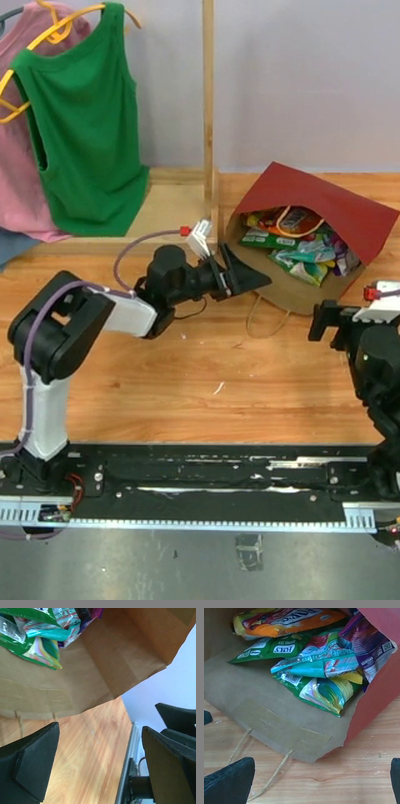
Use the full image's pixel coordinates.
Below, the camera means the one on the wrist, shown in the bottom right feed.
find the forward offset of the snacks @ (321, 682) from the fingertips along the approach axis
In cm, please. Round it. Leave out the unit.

20

